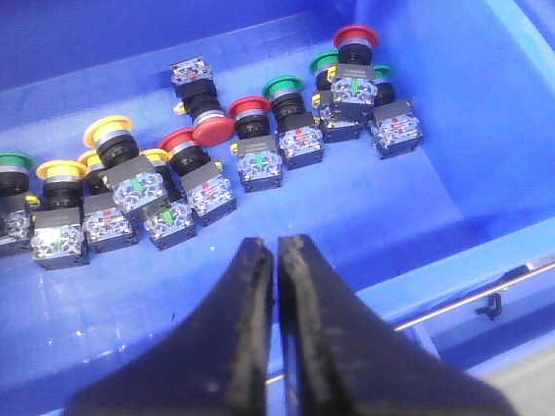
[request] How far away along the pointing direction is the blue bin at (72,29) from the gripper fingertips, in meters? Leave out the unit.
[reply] 0.330
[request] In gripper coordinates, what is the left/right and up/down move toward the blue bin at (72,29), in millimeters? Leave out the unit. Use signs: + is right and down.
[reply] (-165, -30)
